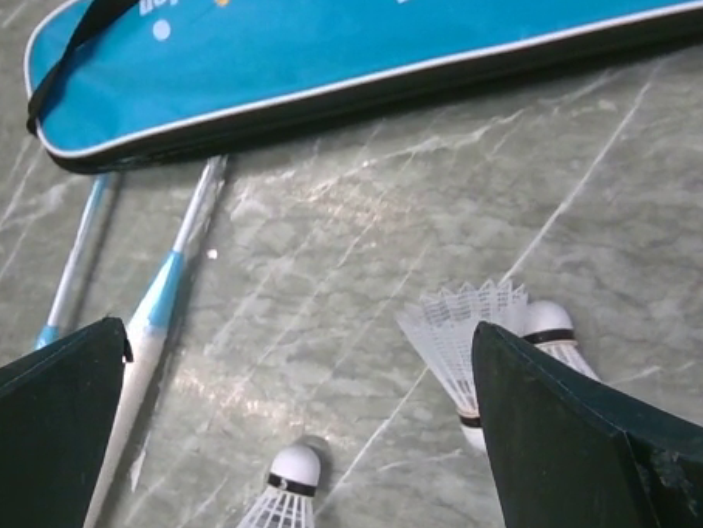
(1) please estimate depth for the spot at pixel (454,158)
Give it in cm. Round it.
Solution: 33 cm
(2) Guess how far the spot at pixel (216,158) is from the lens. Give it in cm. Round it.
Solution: 35 cm
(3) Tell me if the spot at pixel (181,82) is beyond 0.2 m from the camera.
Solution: yes
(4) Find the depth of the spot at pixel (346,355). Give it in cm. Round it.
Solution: 34 cm
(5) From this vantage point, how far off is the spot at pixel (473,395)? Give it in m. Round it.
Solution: 0.30 m
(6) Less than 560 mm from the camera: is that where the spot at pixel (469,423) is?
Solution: yes
